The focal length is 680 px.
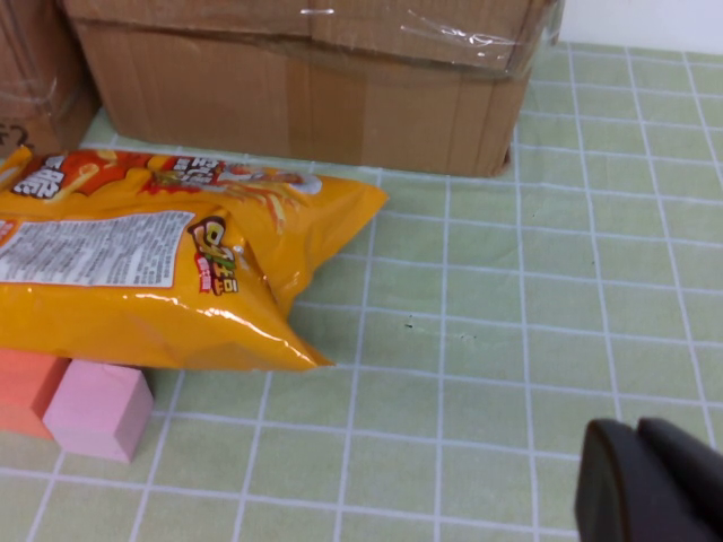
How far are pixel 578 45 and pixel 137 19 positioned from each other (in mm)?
357

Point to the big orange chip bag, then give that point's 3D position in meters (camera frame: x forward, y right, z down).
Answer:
[137, 272], at (0.302, -0.097, -0.006)

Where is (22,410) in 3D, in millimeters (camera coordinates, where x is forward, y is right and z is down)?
(326, -159, 59)

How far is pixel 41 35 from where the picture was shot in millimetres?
403

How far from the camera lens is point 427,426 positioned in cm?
36.1

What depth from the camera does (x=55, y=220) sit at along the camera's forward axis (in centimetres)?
34.0

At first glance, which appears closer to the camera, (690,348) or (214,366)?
(214,366)

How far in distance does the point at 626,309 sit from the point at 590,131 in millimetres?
160

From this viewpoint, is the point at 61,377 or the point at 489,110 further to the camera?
the point at 489,110

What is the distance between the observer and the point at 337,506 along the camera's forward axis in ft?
1.098

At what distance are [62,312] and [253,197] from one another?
0.334 ft

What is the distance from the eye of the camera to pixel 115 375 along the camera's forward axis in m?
0.336

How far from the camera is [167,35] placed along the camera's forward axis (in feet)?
1.319

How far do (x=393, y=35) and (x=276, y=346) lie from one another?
0.618 feet

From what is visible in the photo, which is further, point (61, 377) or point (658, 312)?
point (658, 312)

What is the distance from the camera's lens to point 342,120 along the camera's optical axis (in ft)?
1.443

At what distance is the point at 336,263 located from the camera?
423 mm

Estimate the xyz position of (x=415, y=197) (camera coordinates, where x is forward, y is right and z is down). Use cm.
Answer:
(45.9, 3.8, -6.0)
